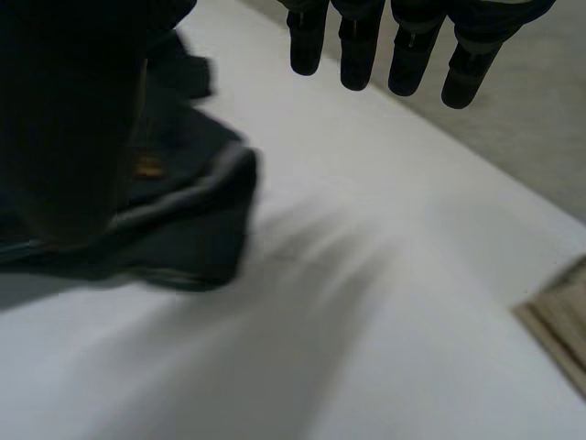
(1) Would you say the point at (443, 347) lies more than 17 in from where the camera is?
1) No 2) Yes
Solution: 1)
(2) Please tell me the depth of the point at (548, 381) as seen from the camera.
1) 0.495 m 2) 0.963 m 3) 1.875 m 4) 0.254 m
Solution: 4)
